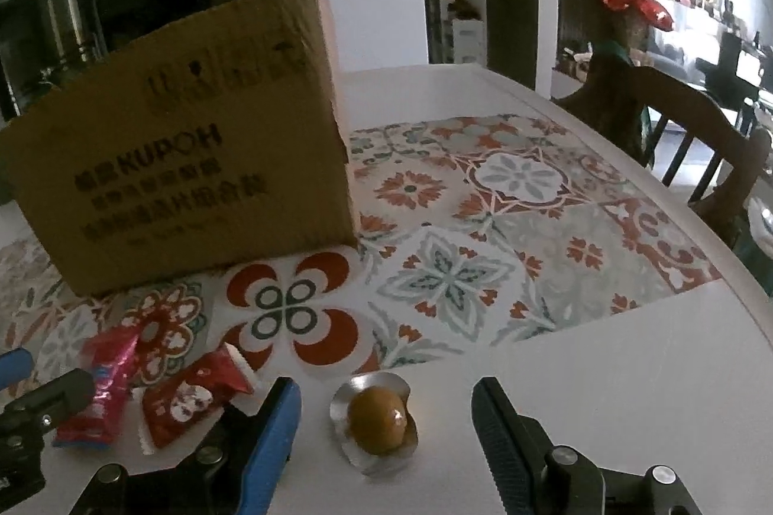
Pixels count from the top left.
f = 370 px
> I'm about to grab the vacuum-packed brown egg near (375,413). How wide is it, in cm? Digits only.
2.3
